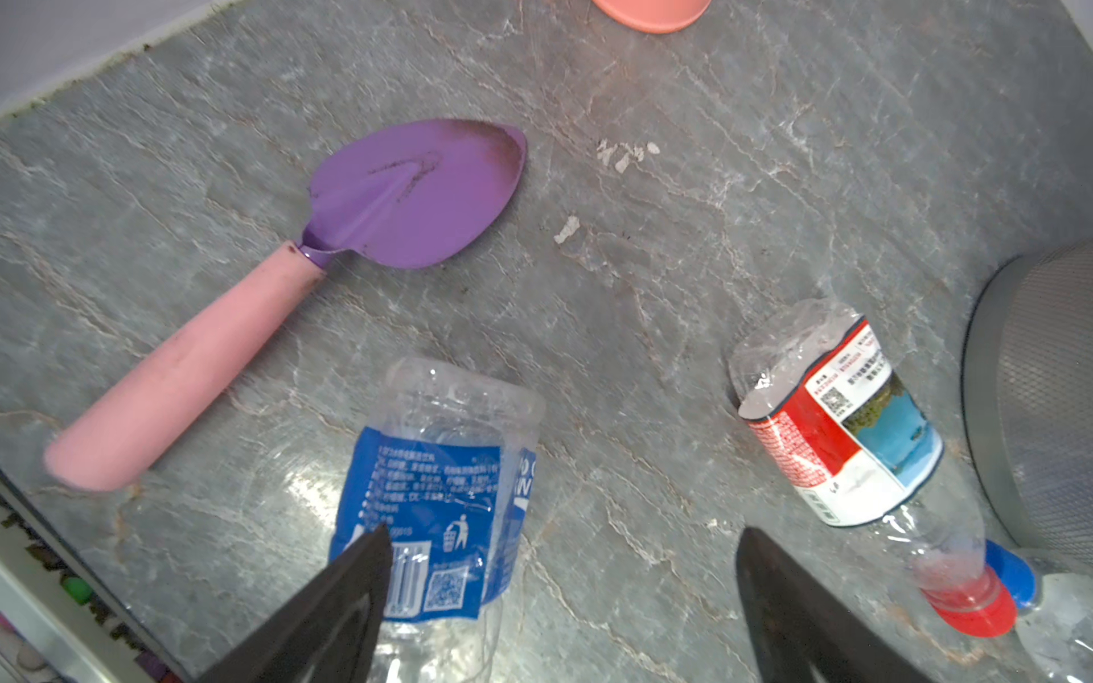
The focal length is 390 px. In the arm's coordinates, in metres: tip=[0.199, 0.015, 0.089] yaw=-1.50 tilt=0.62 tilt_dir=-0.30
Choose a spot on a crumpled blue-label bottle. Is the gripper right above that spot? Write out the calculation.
Crumpled blue-label bottle: at (437, 491)
Where the gripper would land: (519, 506)
Offset right in the image: about -0.027 m
Offset up in the image: about 0.009 m
Image right, in the arm's axes = (cos(yaw), sin(yaw)) = (cos(-1.50), sin(-1.50)) = (0.071, -0.997)
Image up, in the arm's axes = (-sin(yaw), cos(yaw)) = (0.997, 0.071)
Move = offset right * image right + offset up * image up = -0.027 * (0.071, -0.997) + 0.009 * (0.997, 0.071) = (0.007, 0.028) m
Target = tip + move = (0.199, 0.015) + (0.007, 0.028) = (0.206, 0.043) m
Distance to move = sqrt(0.007^2 + 0.028^2) = 0.029 m
Lined up (within 0.02 m)? 0.029 >= 0.02, so no
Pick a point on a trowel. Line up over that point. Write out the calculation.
Trowel: at (407, 195)
Where the gripper would land: (519, 506)
Offset right in the image: about -0.042 m
Offset up in the image: about 0.111 m
Image right, in the arm's axes = (cos(yaw), sin(yaw)) = (cos(-1.50), sin(-1.50)) = (0.071, -0.997)
Image up, in the arm's axes = (-sin(yaw), cos(yaw)) = (0.997, 0.071)
Move = offset right * image right + offset up * image up = -0.042 * (0.071, -0.997) + 0.111 * (0.997, 0.071) = (0.108, 0.050) m
Target = tip + move = (0.199, 0.015) + (0.108, 0.050) = (0.307, 0.065) m
Distance to move = sqrt(0.108^2 + 0.050^2) = 0.119 m
Already lined up (within 0.02 m)? 0.119 >= 0.02, so no
